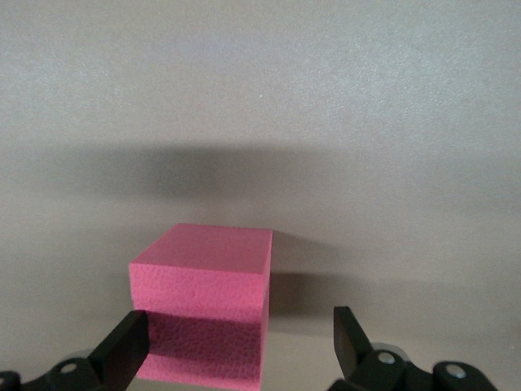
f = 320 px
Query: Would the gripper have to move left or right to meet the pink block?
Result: left
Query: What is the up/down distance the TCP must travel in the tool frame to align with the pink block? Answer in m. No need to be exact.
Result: up 0.03
